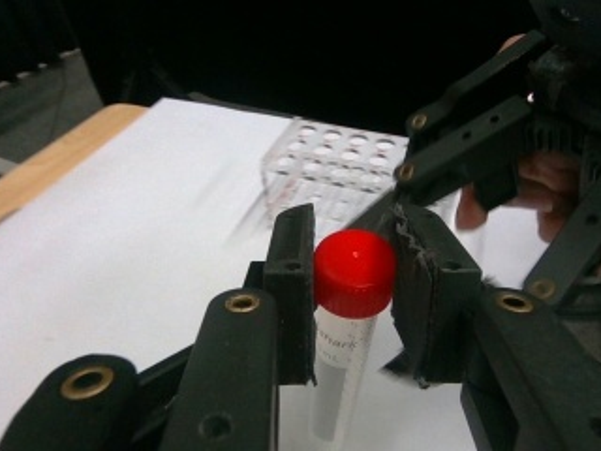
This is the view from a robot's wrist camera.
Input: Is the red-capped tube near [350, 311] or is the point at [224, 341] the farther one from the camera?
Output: the red-capped tube near [350, 311]
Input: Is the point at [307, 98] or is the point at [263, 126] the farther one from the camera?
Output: the point at [307, 98]
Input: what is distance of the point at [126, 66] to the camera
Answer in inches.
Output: 53.7 inches
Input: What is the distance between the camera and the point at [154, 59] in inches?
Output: 54.3 inches
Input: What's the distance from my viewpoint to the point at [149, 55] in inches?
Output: 53.7 inches
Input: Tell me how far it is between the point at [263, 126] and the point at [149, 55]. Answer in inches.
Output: 41.8 inches
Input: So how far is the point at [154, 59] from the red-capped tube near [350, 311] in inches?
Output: 58.8 inches
